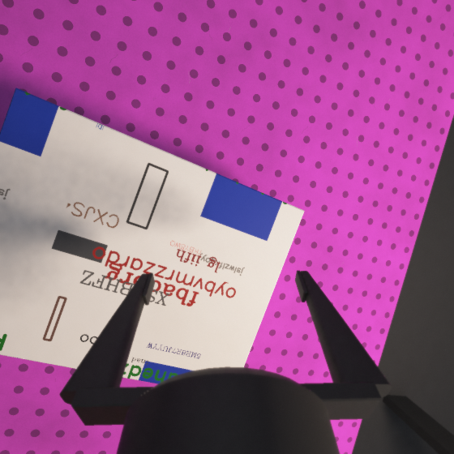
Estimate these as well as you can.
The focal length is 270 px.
[request] Question for the scene: gripper goes 14 cm ahead in its facing direction — is pixel (x=396, y=61) still beyond it?
[reply] yes
[request] How far is the box at (x=122, y=229) displaced sideways from the gripper fingers, in centimeters?
[reply] 6.5 cm to the left to line up with the box at (x=122, y=229).
[request] If the gripper moves 10 cm in the direction it points, is it still short of pixel (x=349, y=14), or not?
[reply] yes
